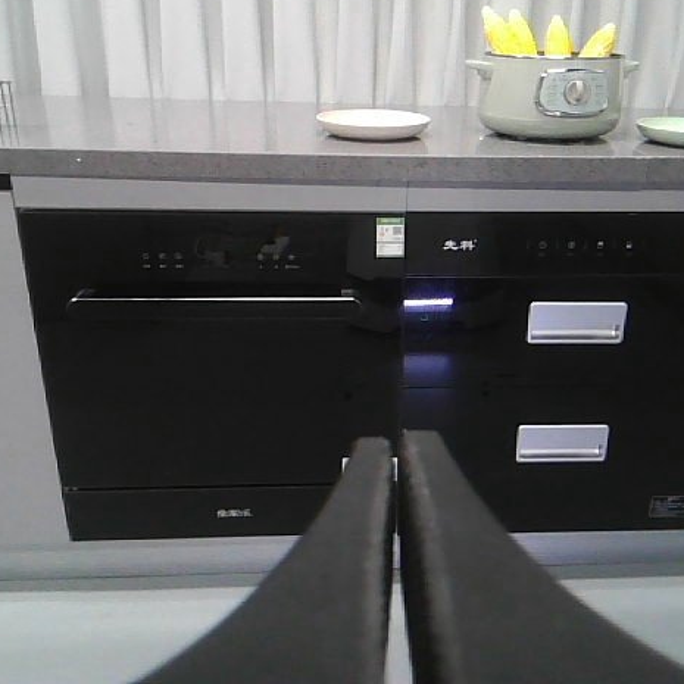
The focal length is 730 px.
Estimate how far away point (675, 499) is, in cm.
137.9
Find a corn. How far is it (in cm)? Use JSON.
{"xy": [600, 44], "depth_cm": 126.3}
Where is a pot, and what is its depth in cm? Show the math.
Pixel: (534, 96)
Edges: (479, 95), (621, 97)
Span in pixels = √((621 − 479)² + (97 − 95)²) = 142 px
Actual span ≈ 22.9 cm
Depth = focal length × actual span ÷ span in pixels = 730 × 22.9 ÷ 142 = 117.7 cm
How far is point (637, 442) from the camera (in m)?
1.32
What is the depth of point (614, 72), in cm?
118.3
